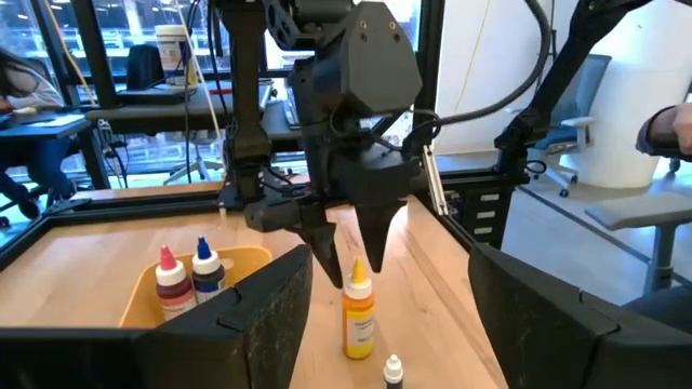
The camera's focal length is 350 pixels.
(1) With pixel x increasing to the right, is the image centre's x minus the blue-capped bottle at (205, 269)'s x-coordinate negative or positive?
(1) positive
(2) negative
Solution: 1
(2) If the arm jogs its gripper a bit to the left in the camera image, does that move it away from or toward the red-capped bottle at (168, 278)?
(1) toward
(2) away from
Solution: 1
